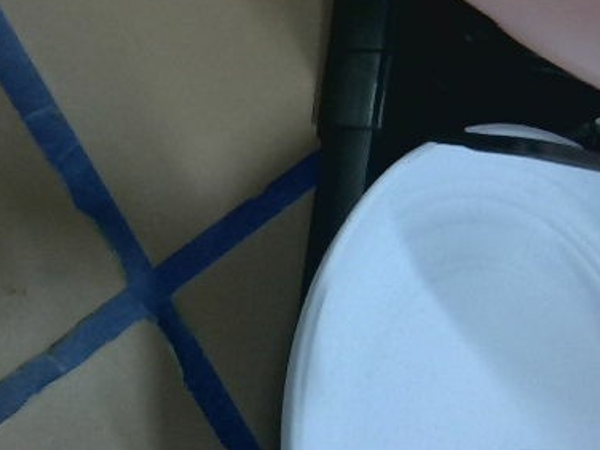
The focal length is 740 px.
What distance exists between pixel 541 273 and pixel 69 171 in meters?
0.164

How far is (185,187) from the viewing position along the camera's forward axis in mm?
207

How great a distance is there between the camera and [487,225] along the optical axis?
246mm

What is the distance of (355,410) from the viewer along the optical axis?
21.7cm

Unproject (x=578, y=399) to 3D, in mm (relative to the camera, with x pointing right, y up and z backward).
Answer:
(98, -62, -274)

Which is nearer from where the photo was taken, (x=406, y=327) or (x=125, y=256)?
(x=125, y=256)

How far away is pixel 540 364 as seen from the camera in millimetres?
265

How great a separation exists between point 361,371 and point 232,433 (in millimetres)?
44

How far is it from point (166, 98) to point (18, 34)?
1.69 inches

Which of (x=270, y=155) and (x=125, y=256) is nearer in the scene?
(x=125, y=256)

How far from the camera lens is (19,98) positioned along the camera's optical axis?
178 millimetres

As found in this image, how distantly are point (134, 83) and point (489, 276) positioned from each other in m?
0.131

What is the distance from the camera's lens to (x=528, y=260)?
0.259 m

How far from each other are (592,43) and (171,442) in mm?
151

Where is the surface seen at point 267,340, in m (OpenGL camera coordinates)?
(-0.010, -0.036, -0.228)

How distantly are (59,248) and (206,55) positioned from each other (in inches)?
2.66

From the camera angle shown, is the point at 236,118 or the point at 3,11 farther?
the point at 236,118

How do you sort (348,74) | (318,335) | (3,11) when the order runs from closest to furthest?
(3,11)
(318,335)
(348,74)

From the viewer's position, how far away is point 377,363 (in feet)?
0.727

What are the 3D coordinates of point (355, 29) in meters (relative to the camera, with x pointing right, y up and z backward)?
(0.016, 0.057, -0.216)

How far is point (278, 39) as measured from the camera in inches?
8.63

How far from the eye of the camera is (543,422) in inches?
10.46

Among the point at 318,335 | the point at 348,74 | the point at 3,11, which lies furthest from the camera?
the point at 348,74
